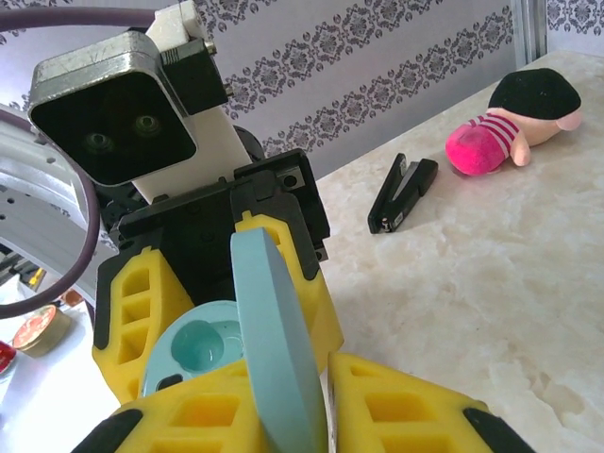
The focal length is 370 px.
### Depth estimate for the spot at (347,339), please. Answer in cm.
44.7

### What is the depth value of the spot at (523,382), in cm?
33.1

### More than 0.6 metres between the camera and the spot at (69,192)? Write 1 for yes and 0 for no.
0

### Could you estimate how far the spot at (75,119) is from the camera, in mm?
116

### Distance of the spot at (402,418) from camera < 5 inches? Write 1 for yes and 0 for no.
1

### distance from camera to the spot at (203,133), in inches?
6.2

